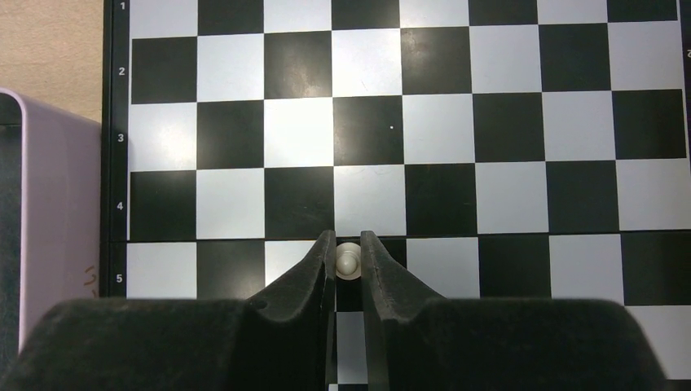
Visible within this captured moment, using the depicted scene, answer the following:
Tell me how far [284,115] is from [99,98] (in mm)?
103

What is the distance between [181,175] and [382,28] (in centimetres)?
11.4

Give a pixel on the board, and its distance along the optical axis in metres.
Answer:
(505, 130), 0.158 metres

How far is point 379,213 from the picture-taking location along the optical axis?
0.516 ft

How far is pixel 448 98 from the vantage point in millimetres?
159

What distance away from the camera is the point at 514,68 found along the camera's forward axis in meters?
0.159

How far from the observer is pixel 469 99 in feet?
0.521

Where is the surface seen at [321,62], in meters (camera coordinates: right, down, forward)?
(-0.014, -0.063, 0.161)

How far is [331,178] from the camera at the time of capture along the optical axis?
0.159 metres

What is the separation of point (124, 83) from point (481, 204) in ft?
0.571

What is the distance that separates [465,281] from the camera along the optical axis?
155 mm

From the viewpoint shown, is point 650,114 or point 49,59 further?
point 49,59

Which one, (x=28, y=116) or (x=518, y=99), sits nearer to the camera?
(x=28, y=116)

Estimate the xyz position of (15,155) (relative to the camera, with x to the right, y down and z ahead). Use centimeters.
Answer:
(-17.0, -2.3, 17.6)

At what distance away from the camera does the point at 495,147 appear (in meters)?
0.157

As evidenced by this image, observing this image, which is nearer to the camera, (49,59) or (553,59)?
(553,59)

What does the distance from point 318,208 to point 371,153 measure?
0.034 m

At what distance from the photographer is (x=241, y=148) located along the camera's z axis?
0.161 m
